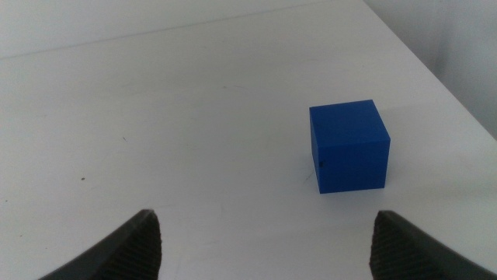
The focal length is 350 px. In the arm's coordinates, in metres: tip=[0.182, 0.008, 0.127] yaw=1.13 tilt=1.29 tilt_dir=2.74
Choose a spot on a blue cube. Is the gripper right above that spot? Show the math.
Blue cube: pixel (349, 145)
Going straight down, the gripper lands: below the picture
Error right in the picture: about 0.054 m
Error up in the picture: about 0.120 m
Picture right, in the arm's axes = (cos(yaw), sin(yaw)) = (cos(1.13), sin(1.13)) = (0.427, 0.904)
Picture up, in the arm's axes = (-sin(yaw), cos(yaw)) = (-0.904, 0.427)
Move = error right * picture right + error up * picture up = 0.054 * (0.427, 0.904) + 0.120 * (-0.904, 0.427) = (-0.085, 0.100) m
New position = tip + move = (0.182, 0.008) + (-0.085, 0.100) = (0.097, 0.108) m
Distance to move = sqrt((-0.085)^2 + 0.100^2) = 0.131 m
Lined up (within 0.02 m)? 0.131 >= 0.02, so no
